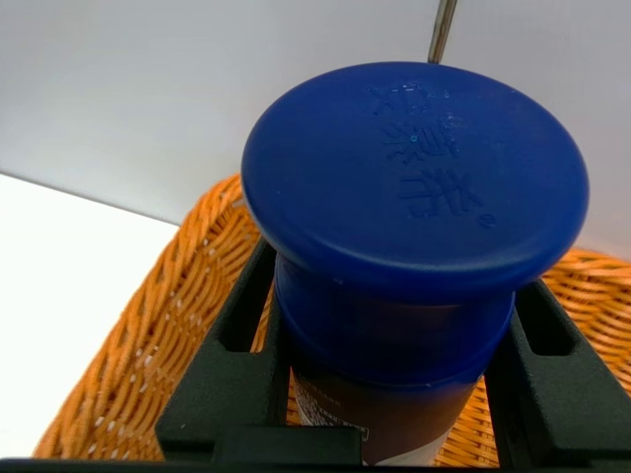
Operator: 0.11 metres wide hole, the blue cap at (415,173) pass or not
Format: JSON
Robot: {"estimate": true}
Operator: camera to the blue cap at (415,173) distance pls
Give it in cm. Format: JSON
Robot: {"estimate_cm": 6.2}
